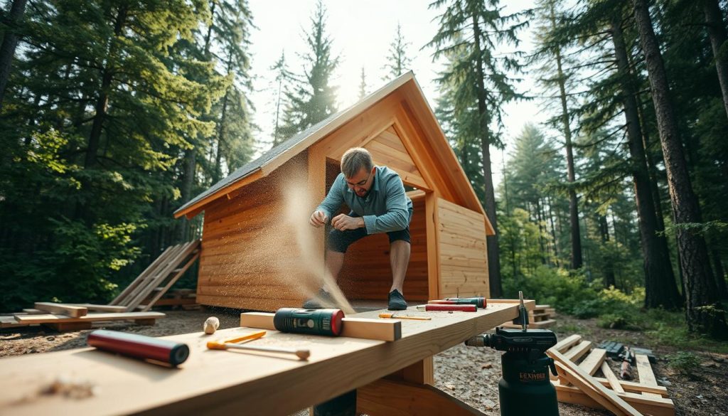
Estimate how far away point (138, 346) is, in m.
0.70
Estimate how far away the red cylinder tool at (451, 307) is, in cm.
196.5
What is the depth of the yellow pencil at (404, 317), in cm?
162.4
